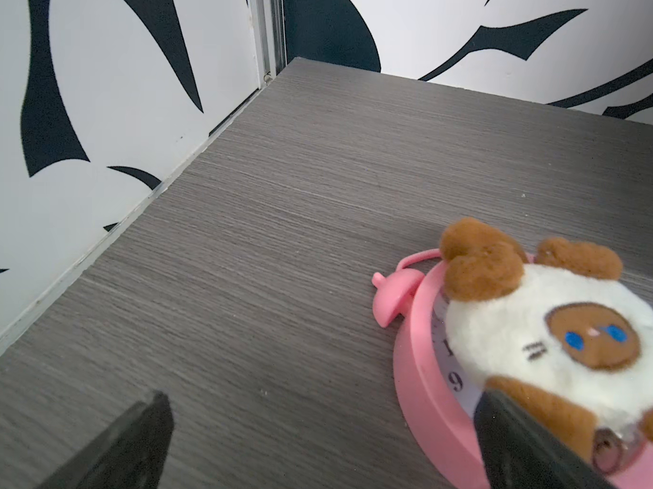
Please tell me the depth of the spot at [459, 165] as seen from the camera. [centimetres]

Maybe 29.4 cm.

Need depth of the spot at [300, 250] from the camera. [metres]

The camera is 0.226 m from the spot at [300, 250].

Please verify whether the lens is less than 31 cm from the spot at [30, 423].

Yes

